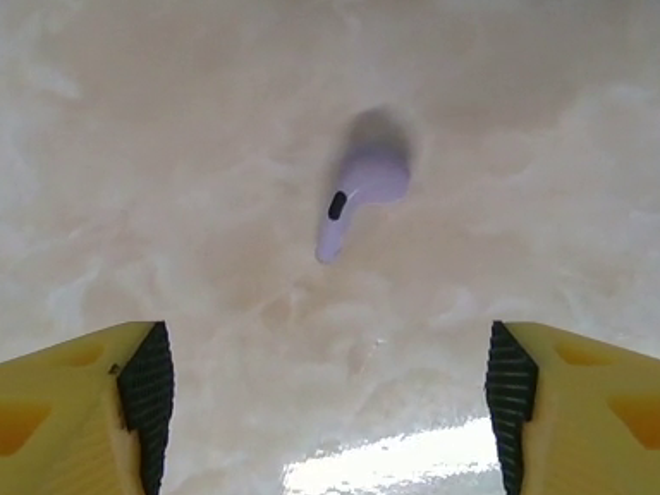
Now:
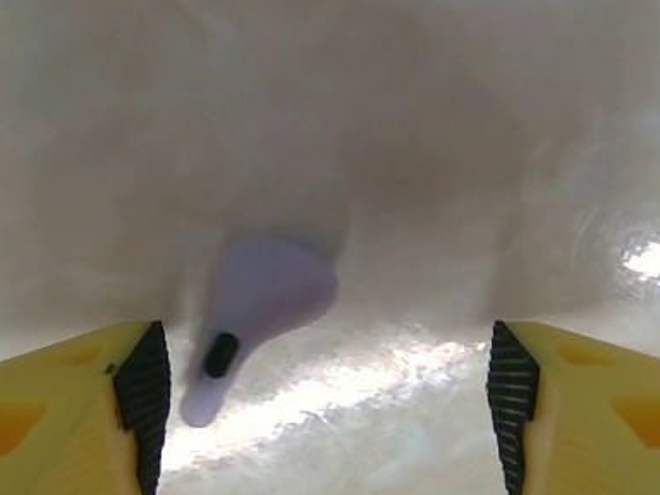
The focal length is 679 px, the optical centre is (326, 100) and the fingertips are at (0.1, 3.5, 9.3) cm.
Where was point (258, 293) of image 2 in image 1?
[363, 181]
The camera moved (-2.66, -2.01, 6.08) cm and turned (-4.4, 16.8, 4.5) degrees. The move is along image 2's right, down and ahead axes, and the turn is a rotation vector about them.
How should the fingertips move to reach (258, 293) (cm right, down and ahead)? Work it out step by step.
Same point in image 1: (363, 181)
Lens distortion: small
Without the rotation = (363, 181) rotated by (4.4, -16.8, -4.5) degrees = (166, 134)
Disparity in y = 134 - 293 = -159 px
Pixels from centre = 134 - 100 = 34 px
Depth = (focal length * move down - pixels from centre * move ahead) / disparity = (679 * (-2.01) - 34 * 6.08) / (-159) = (-1364.79 - 206.72) / (-159) = -1571.51 / (-159) = 9.9 cm
Right of the camera = (x - centre x) * depth / focal length = (258 - 326) * 9.9 / 679 = -1.0 cm
Down from the camera = (y - centre y) * depth / focal length = (293 - 100) * 9.9 / 679 = 2.8 cm
From the fingertips = (right, down, depth) - fingertips = (-1.0, 2.8, 9.9) - (0.1, 3.5, 9.3) = (-1.1, -0.7, 0.6) cm
Between the fingers? maybe
